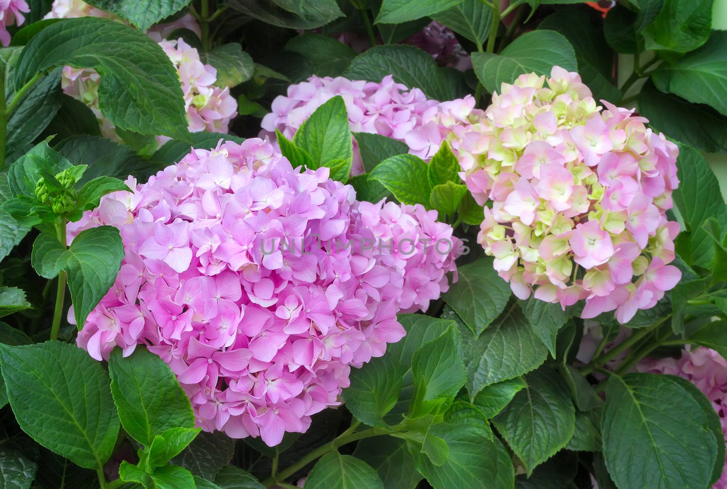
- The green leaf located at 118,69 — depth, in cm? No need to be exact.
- I'd estimate 61 cm.
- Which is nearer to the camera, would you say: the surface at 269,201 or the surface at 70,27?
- The surface at 269,201, it seems.
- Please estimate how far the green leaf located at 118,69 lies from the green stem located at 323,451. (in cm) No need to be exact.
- Approximately 26 cm.
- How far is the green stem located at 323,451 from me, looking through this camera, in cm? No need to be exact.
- That's 60 cm.
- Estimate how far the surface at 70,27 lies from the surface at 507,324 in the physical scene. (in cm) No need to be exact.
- Around 33 cm.
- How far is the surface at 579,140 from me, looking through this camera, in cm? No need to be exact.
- Its depth is about 60 cm.
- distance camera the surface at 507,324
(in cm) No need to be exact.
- About 66 cm.
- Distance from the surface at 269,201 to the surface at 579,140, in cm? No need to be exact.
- I get 19 cm.
